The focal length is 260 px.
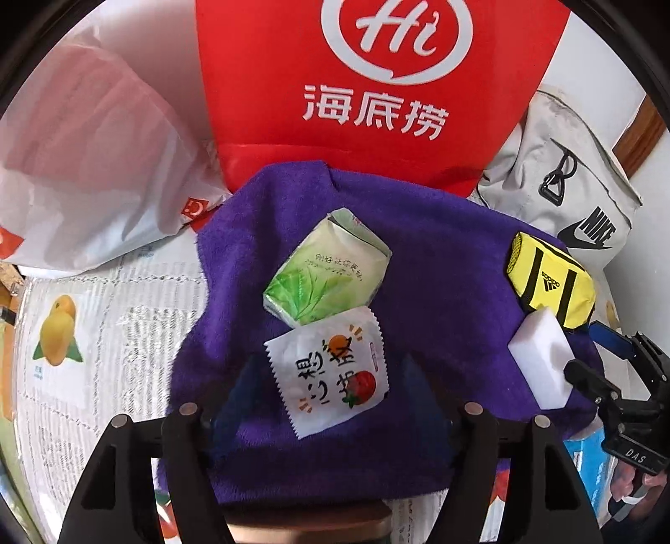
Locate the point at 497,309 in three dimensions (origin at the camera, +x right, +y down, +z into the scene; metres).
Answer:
(0.145, 0.016, 0.189)

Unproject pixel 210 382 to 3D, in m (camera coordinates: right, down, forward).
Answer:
(-0.053, 0.041, 0.100)

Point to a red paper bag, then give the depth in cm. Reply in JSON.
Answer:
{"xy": [377, 84], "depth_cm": 11.5}

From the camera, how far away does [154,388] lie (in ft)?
0.432

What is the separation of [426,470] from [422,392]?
0.276 feet

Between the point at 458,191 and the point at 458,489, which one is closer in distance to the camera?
the point at 458,489

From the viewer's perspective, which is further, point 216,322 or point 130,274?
point 130,274

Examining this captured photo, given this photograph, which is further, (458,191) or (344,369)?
(458,191)

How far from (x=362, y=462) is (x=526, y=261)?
21.8 centimetres

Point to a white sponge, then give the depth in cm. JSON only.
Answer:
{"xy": [542, 358], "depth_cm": 14.5}

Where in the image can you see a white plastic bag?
(92,168)

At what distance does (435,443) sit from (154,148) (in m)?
0.218

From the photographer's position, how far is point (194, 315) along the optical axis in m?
0.156

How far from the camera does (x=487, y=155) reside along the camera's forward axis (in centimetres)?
15.8

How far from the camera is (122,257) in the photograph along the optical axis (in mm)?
162

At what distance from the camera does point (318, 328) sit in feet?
0.416

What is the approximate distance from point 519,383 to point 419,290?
4.90 inches

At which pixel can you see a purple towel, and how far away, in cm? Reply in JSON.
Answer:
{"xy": [440, 293], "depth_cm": 18.6}

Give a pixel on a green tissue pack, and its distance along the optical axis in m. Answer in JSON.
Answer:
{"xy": [327, 270], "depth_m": 0.147}

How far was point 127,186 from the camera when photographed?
11.5 cm

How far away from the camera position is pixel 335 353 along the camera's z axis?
128 mm

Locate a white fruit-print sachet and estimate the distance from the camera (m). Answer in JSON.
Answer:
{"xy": [331, 373], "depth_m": 0.128}

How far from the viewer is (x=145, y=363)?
13.7cm
